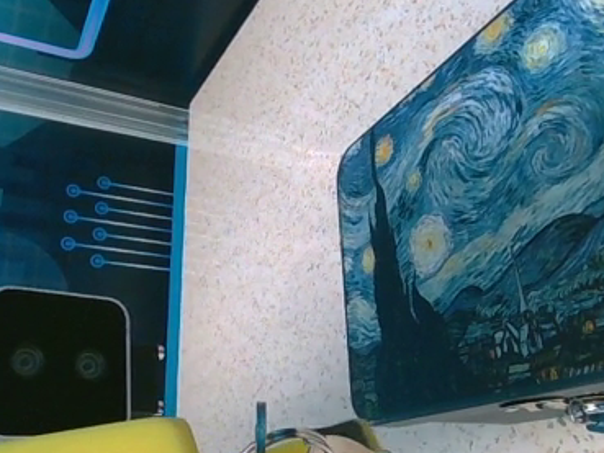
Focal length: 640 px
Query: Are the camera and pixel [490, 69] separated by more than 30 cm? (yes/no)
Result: no
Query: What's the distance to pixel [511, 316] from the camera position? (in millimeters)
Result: Estimated at 202 mm.
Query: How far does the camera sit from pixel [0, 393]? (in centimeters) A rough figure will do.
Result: It's roughly 16 cm from the lens.
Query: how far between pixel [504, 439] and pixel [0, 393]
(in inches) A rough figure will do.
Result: roughly 9 in
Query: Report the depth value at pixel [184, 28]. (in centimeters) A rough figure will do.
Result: Estimated at 75 cm.
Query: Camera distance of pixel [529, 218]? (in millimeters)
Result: 202 mm or so.
